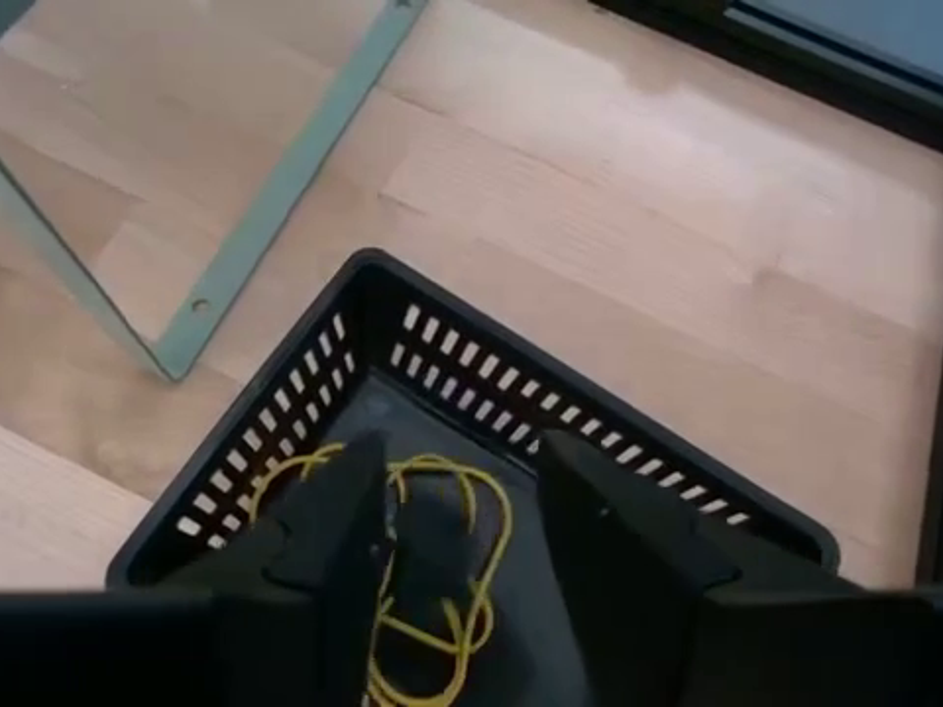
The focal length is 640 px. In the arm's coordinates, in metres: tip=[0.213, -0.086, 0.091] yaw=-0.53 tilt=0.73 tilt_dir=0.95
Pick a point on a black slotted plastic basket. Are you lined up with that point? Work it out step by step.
Black slotted plastic basket: pixel (276, 442)
Spot straight below the gripper: (415, 523)
Gap right in the picture ≈ -0.044 m
Gap up in the picture ≈ 0.019 m
Picture right, in the arm's axes = (cos(yaw), sin(yaw)) = (cos(-0.53), sin(-0.53)) = (0.863, -0.506)
Picture up, in the arm's axes = (-sin(yaw), cos(yaw)) = (0.506, 0.863)
Move = gap right × picture right + gap up × picture up = -0.044 × (0.863, -0.506) + 0.019 × (0.506, 0.863) = (-0.028, 0.039) m
Goal = tip + move = (0.213, -0.086) + (-0.028, 0.039) = (0.185, -0.047) m
Distance to move = √((-0.028)² + 0.039²) = 0.048 m
Lined up (within 0.02 m)? 0.048 ≥ 0.02, so no
